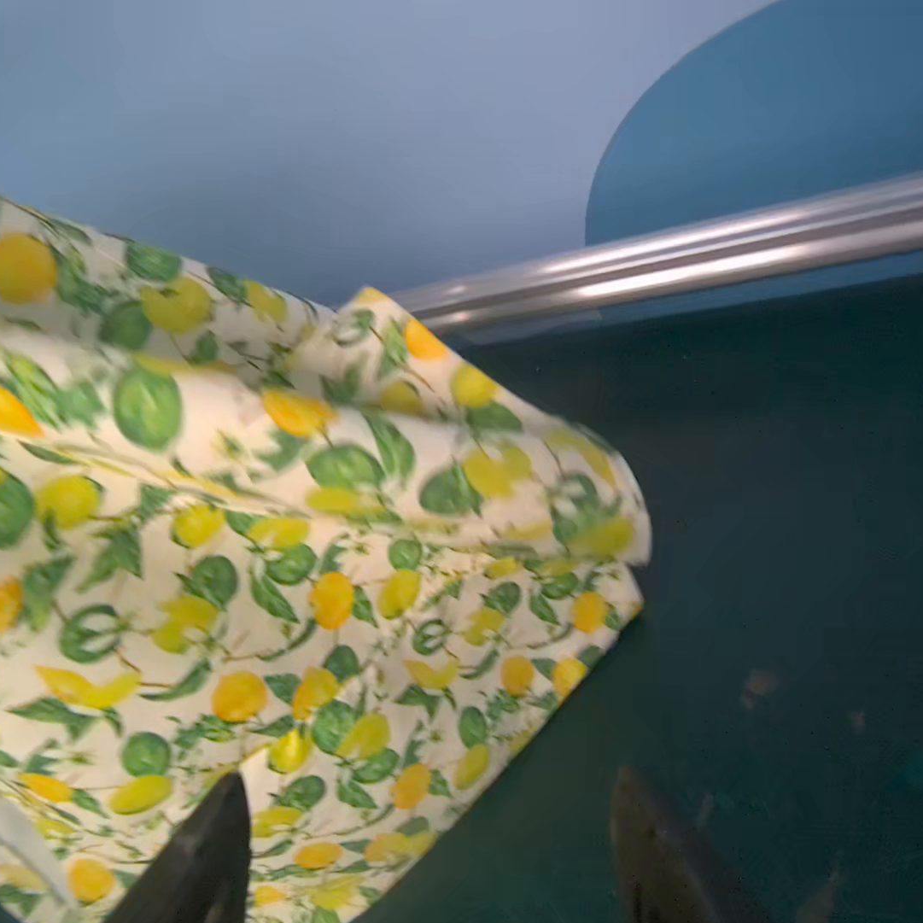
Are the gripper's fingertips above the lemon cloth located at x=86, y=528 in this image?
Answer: No.
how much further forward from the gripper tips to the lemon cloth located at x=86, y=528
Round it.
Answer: 0.10 m.
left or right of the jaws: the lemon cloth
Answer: Left.
